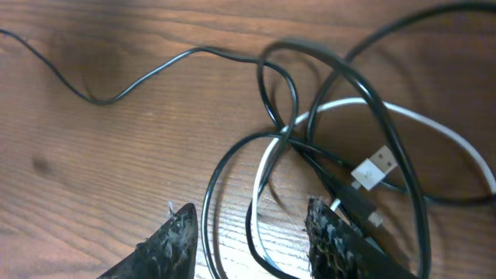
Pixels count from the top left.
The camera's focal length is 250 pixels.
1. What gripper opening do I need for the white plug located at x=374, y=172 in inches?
I'd estimate 0.6 inches.
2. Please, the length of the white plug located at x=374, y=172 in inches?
1.0 inches or so.
